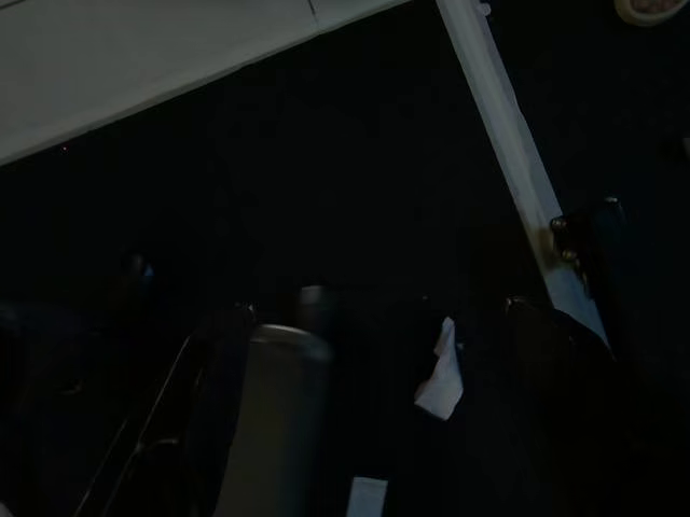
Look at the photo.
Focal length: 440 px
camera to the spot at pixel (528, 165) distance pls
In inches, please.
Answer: It's about 16.7 in away.
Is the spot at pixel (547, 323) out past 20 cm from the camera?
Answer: No
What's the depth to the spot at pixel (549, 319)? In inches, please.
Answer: Its depth is about 3.5 in.
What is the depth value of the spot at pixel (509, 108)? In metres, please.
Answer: That's 0.438 m.
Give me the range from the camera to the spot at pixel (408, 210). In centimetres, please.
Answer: Estimated at 44.4 cm.
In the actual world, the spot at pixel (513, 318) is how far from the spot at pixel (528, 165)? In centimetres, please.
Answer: approx 36.6 cm
